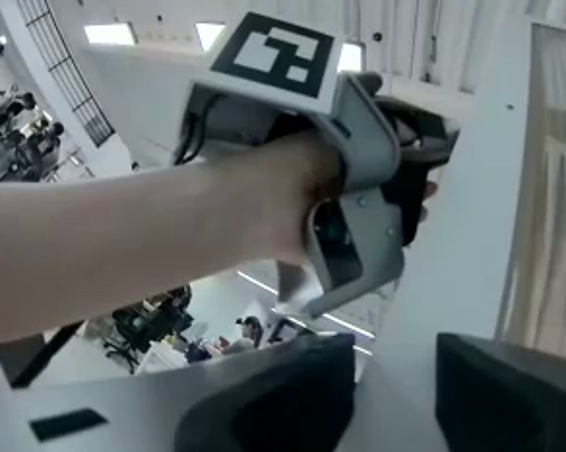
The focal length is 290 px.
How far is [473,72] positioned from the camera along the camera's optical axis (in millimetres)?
1186

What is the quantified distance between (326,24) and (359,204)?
1.83 metres

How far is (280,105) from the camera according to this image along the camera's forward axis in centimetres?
12.3

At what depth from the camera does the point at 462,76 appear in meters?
1.24

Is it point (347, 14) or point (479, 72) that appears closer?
point (479, 72)

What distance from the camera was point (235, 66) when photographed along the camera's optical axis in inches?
4.92

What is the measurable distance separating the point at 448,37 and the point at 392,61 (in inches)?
14.63

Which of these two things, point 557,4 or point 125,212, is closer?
point 125,212

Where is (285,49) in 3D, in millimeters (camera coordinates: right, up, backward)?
(-3, 86, -133)

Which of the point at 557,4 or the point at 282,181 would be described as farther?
the point at 557,4

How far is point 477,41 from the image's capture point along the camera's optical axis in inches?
41.11

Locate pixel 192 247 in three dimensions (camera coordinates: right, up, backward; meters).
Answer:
(-0.039, -0.009, -0.135)

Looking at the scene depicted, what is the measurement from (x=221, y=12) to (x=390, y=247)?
2513 mm

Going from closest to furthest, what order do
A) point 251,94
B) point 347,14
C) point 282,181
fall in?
point 251,94
point 282,181
point 347,14

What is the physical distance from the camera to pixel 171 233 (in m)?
0.13

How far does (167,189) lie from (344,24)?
176.8cm

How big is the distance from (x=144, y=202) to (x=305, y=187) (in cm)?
7.3

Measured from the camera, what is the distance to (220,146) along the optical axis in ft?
0.56

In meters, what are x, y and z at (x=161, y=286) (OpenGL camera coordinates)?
(-0.054, -0.027, -0.136)

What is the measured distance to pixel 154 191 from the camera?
131 mm

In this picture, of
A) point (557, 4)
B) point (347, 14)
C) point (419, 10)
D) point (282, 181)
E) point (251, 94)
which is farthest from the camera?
point (347, 14)

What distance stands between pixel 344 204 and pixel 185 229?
0.07 m

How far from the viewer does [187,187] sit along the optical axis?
0.14 metres
